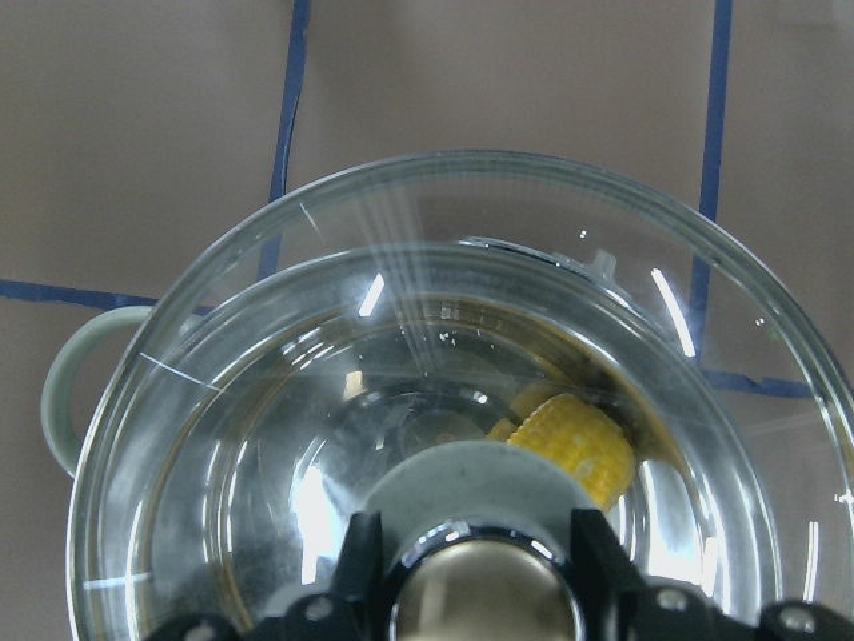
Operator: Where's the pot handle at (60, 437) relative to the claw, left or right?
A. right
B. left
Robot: B
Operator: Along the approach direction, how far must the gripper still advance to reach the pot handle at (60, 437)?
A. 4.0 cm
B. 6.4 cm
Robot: B
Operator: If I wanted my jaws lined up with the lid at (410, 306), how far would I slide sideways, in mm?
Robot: left by 19 mm
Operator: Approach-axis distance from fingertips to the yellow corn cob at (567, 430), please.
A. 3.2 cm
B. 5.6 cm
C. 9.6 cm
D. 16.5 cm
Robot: C
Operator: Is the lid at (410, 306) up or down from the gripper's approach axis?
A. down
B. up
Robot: B
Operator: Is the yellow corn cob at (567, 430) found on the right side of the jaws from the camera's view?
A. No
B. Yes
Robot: B
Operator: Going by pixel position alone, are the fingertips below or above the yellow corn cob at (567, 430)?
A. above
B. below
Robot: B
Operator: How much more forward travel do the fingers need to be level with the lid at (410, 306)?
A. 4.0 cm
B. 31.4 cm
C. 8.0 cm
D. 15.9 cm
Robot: C
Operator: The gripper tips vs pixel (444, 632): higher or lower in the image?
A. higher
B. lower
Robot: A
